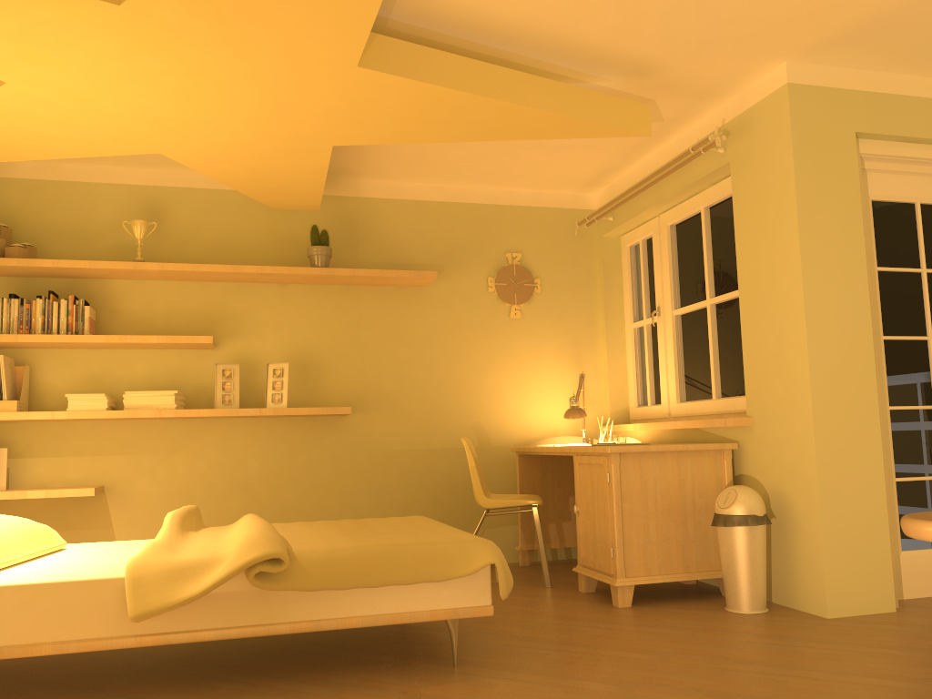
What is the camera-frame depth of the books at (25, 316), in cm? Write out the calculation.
Opposite edges: (25, 298), (24, 333)
True size parallel to the image plane ≈ 18.8 cm
Size in the image = √((25 − 24)² + (333 − 298)²) = 35 px
Focal length ≈ 810 px
Distance from the camera = focal length × true size ÷ size in the image = 810 × 18.8 ÷ 35 = 435.1 cm
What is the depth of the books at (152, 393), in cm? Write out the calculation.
Opposite edges: (124, 393), (181, 393)
True size parallel to the image plane ≈ 31.6 cm
Size in the image = 181 − 124 = 57 px
Distance from the camera = focal length × true size ÷ size in the image = 810 × 31.6 ÷ 57 = 449.1 cm
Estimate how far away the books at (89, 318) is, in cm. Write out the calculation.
Opposite edges: (89, 305), (89, 334)
True size parallel to the image plane ≈ 15.7 cm
Size in the image = 334 − 305 = 29 px
Distance from the camera = focal length × true size ÷ size in the image = 810 × 15.7 ÷ 29 = 438.5 cm
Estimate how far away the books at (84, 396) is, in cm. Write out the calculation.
Opposite edges: (65, 396), (107, 396)
True size parallel to the image plane ≈ 22.6 cm
Size in the image = 107 − 65 = 42 px
Distance from the camera = focal length × true size ÷ size in the image = 810 × 22.6 ÷ 42 = 435.9 cm
